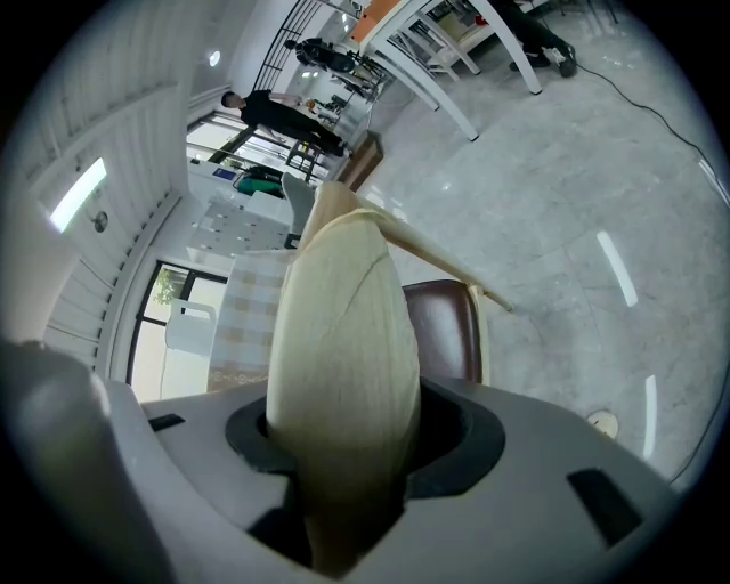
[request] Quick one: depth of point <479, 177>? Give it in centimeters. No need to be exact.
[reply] It's roughly 67 cm from the lens.
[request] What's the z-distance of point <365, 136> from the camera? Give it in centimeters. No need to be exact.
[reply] 167 cm.
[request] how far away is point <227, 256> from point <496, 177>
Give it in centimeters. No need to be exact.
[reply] roughly 280 cm
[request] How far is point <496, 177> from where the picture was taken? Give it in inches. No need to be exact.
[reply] Roughly 23 in from the viewpoint.
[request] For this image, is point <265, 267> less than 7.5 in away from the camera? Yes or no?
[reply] No.
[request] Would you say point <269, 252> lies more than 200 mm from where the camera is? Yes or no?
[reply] Yes.
